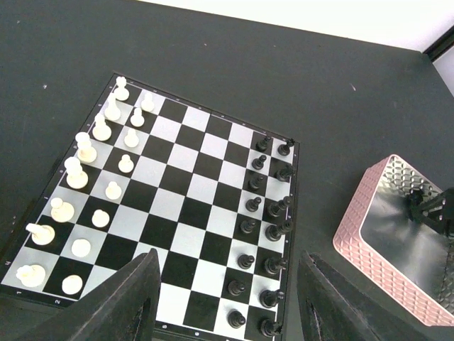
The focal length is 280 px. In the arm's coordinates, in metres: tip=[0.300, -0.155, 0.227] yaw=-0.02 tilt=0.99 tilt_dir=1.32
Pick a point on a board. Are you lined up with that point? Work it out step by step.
Board: at (180, 206)
Where the gripper would land if lowered straight down: (158, 305)
Error right in the picture ≈ 0.009 m
Error up in the picture ≈ 0.100 m
Picture right, in the arm's axes = (cos(yaw), sin(yaw)) = (cos(-0.02), sin(-0.02)) = (1.000, -0.020)
Picture up, in the arm's axes = (-sin(yaw), cos(yaw)) = (0.020, 1.000)
Move = error right × picture right + error up × picture up = 0.009 × (1.000, -0.020) + 0.100 × (0.020, 1.000) = (0.011, 0.100) m
Goal = tip + move = (0.300, -0.155) + (0.011, 0.100) = (0.311, -0.055) m
Length of the move = √(0.011² + 0.100²) = 0.101 m
Lined up (within 0.02 m)? 0.101 ≥ 0.02, so no
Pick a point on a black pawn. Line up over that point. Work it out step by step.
Black pawn: at (235, 319)
Where the gripper would land if lowered straight down: (158, 305)
Error right in the picture ≈ 0.073 m
Error up in the picture ≈ -0.012 m
Picture right, in the arm's axes = (cos(yaw), sin(yaw)) = (cos(-0.02), sin(-0.02)) = (1.000, -0.020)
Picture up, in the arm's axes = (-sin(yaw), cos(yaw)) = (0.020, 1.000)
Move = error right × picture right + error up × picture up = 0.073 × (1.000, -0.020) + (-0.012) × (0.020, 1.000) = (0.073, -0.013) m
Goal = tip + move = (0.300, -0.155) + (0.073, -0.013) = (0.373, -0.168) m
Length of the move = √(0.073² + (-0.013)²) = 0.074 m
Lined up to begin with (within 0.02 m)? 0.074 ≥ 0.02, so no
